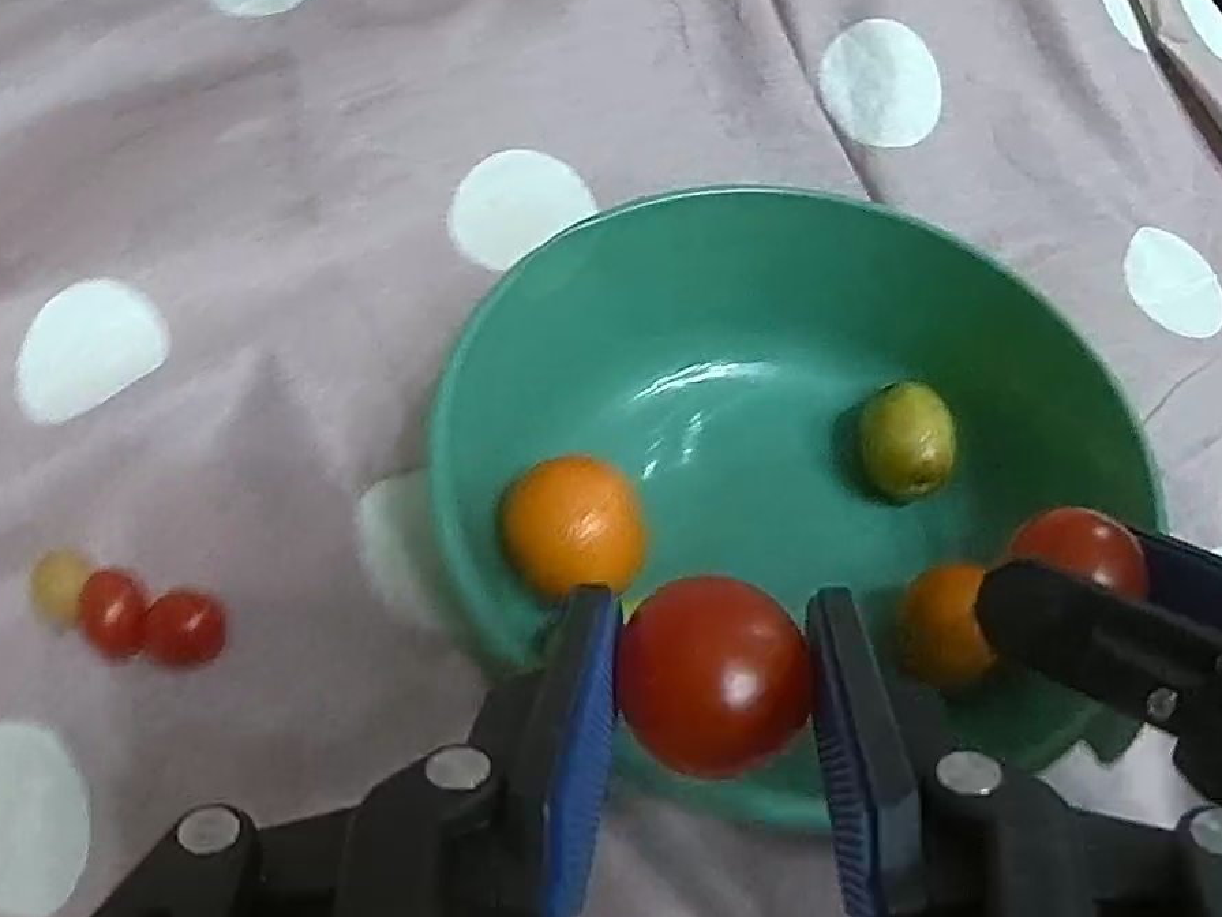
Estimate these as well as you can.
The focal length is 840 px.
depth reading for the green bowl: 31 cm.
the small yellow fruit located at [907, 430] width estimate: 3 cm.
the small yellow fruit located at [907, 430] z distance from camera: 29 cm.
